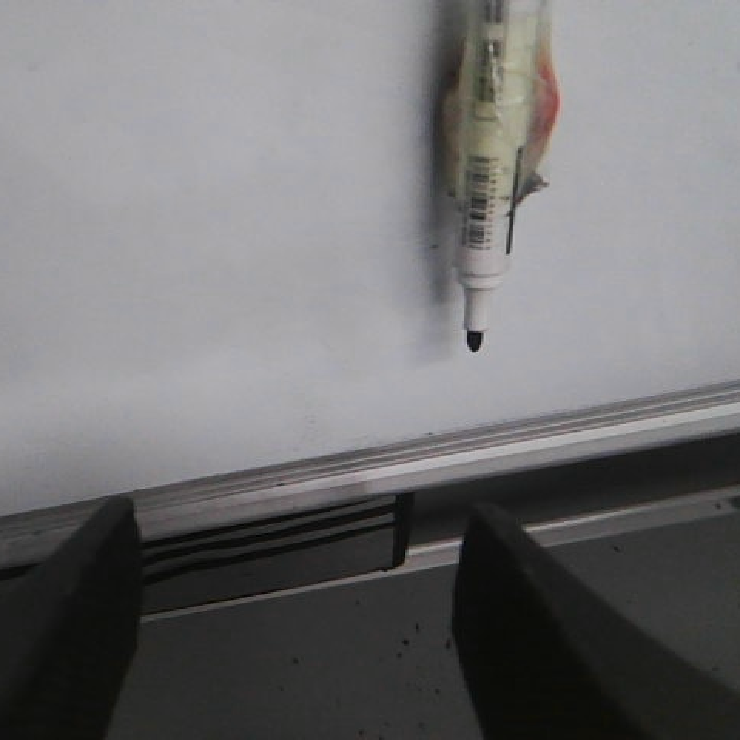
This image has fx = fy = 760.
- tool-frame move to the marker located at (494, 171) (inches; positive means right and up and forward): 1.8, 1.8, 3.5
